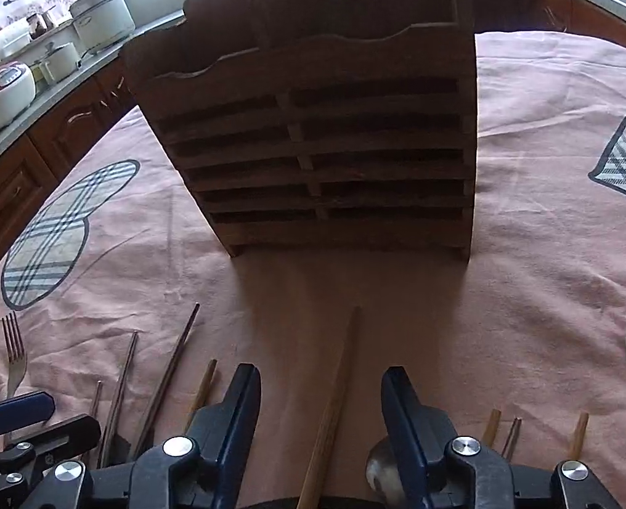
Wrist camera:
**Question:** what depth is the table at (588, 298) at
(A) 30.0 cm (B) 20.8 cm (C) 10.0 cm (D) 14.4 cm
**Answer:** (D) 14.4 cm

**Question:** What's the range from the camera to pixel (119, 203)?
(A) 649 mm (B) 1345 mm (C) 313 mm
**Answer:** (C) 313 mm

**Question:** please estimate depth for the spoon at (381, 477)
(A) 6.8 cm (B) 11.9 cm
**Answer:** (B) 11.9 cm

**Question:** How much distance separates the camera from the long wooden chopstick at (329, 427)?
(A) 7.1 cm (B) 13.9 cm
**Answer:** (B) 13.9 cm

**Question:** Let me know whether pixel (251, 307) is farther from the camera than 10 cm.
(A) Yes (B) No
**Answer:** (A) Yes

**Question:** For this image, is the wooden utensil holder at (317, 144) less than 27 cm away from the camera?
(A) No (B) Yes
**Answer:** (B) Yes

